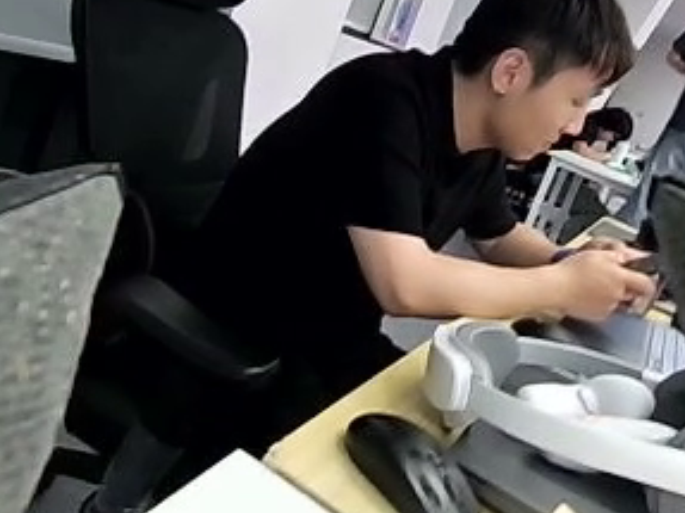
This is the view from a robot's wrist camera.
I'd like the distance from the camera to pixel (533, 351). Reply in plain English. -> Along the camera's viewing axis, pixel (533, 351) is 734 millimetres out.
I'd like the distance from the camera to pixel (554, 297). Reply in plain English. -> Along the camera's viewing axis, pixel (554, 297) is 921 millimetres out.
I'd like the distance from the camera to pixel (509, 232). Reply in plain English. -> Along the camera's viewing axis, pixel (509, 232) is 1141 millimetres out.
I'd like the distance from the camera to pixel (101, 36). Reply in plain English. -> Along the camera's viewing axis, pixel (101, 36) is 958 millimetres out.
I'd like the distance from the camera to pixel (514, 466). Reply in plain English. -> Along the camera's viewing axis, pixel (514, 466) is 555 millimetres out.
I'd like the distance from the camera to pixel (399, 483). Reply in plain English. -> Along the camera's viewing axis, pixel (399, 483) is 503 millimetres out.
